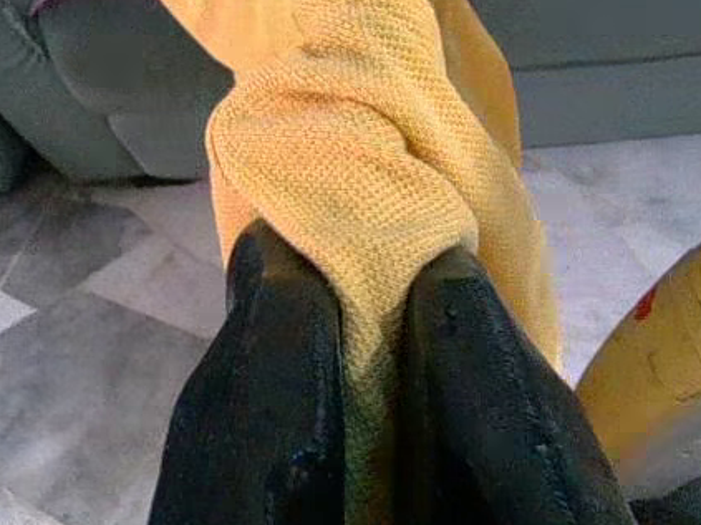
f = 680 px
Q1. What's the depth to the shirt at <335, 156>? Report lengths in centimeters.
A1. approx. 8.3 centimeters

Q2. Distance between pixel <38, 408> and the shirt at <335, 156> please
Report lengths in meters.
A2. approx. 0.997 meters

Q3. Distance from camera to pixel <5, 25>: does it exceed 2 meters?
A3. no

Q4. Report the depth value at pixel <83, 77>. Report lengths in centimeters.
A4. approx. 88.8 centimeters

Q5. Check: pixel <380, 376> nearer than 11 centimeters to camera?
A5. yes

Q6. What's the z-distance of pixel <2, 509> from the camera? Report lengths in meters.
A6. approx. 0.864 meters

